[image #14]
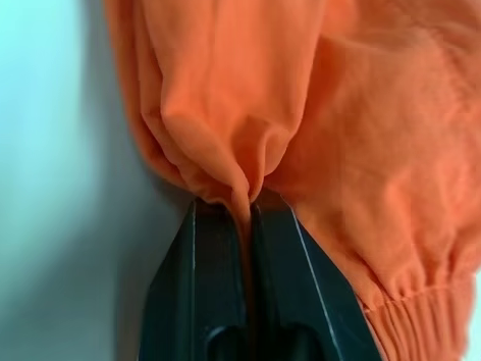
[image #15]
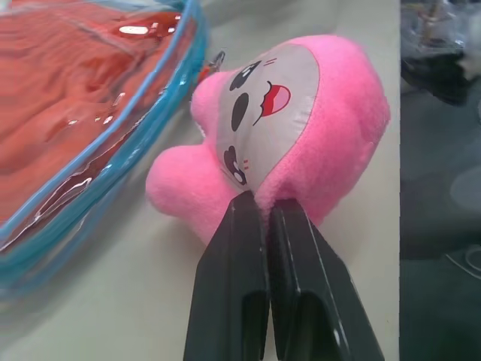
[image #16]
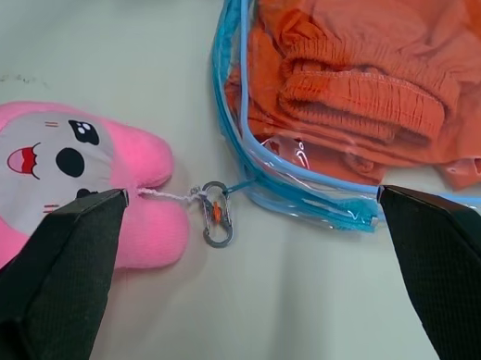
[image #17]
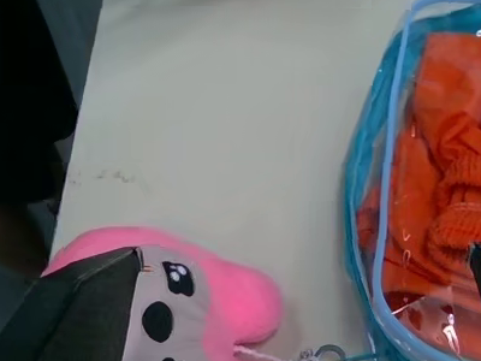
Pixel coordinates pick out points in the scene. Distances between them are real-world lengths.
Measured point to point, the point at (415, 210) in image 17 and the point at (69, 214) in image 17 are 7 in apart.
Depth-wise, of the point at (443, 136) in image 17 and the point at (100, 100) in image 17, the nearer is the point at (443, 136) in image 17.
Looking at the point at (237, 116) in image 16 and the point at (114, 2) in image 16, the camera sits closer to the point at (237, 116) in image 16.
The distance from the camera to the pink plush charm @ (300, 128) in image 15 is 3 in.
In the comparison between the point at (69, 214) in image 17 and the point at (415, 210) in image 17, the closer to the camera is the point at (415, 210) in image 17.
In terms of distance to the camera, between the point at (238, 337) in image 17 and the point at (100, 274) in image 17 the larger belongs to the point at (238, 337) in image 17.
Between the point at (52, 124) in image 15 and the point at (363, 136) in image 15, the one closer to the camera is the point at (363, 136) in image 15.
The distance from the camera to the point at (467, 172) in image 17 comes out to 8 in.
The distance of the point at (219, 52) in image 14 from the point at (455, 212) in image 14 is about 3 in.
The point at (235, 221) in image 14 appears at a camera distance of 3 in.
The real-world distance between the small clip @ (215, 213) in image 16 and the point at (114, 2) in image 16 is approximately 9 in.
